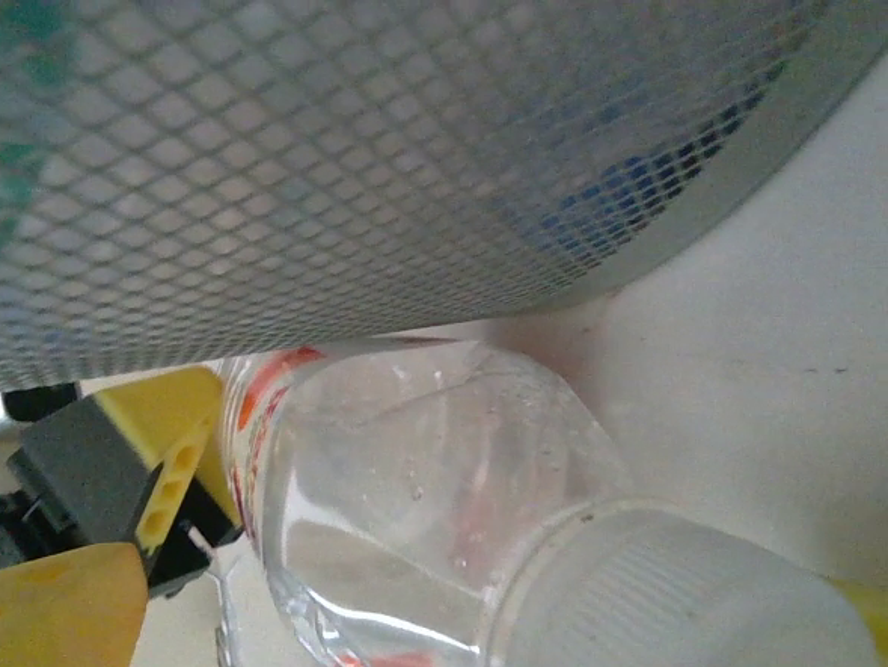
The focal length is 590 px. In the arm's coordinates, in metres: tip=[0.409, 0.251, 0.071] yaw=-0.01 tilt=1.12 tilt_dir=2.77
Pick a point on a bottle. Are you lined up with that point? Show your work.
Bottle: pixel (463, 557)
Spot straight below the gripper: (411, 574)
Offset right in the image ≈ 0.013 m
Offset up in the image ≈ 0.008 m
Image right, in the arm's axes = (cos(yaw), sin(yaw)) = (cos(-0.01), sin(-0.01)) = (1.000, -0.010)
Image up, in the arm's axes = (-sin(yaw), cos(yaw)) = (0.010, 1.000)
Move = offset right × image right + offset up × image up = 0.013 × (1.000, -0.010) + 0.008 × (0.010, 1.000) = (0.013, 0.008) m
Goal = tip + move = (0.409, 0.251) + (0.013, 0.008) = (0.422, 0.259) m
Distance to move = √(0.013² + 0.008²) = 0.015 m
Lined up (within 0.02 m)? 0.015 < 0.02, so yes
